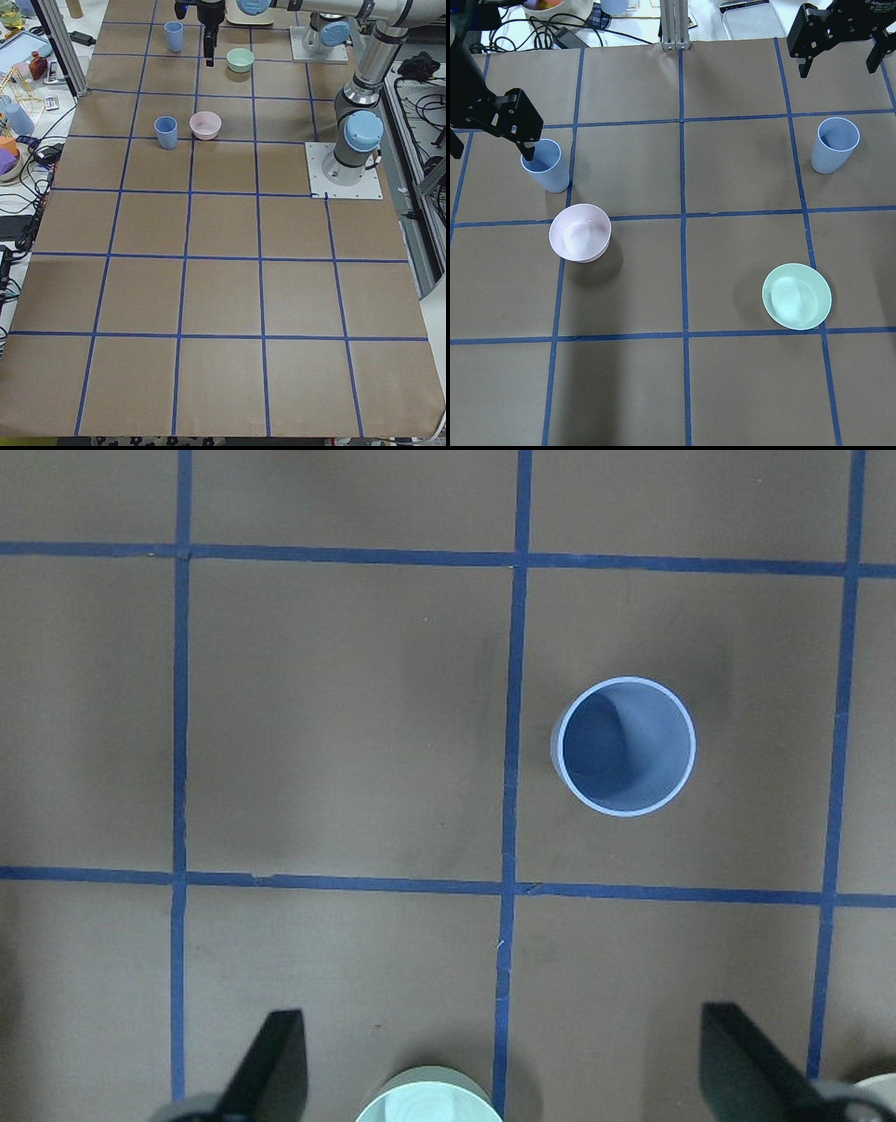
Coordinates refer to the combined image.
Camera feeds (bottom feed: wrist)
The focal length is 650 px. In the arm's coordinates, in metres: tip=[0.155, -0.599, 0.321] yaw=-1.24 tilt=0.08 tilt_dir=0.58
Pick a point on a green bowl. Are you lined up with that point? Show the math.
Green bowl: at (430, 1097)
Spot straight below the gripper: (478, 856)
Error right in the picture ≈ -0.040 m
Error up in the picture ≈ -0.185 m
Picture right, in the arm's axes = (cos(yaw), sin(yaw)) = (cos(-1.24), sin(-1.24)) = (0.325, -0.946)
Picture up, in the arm's axes = (-sin(yaw), cos(yaw)) = (0.946, 0.325)
Move = error right × picture right + error up × picture up = -0.040 × (0.325, -0.946) + (-0.185) × (0.946, 0.325) = (-0.188, -0.022) m
Goal = tip + move = (0.155, -0.599) + (-0.188, -0.022) = (-0.033, -0.621) m
Distance to move = √((-0.188)² + (-0.022)²) = 0.189 m
Lined up (within 0.02 m)? 0.189 ≥ 0.02, so no
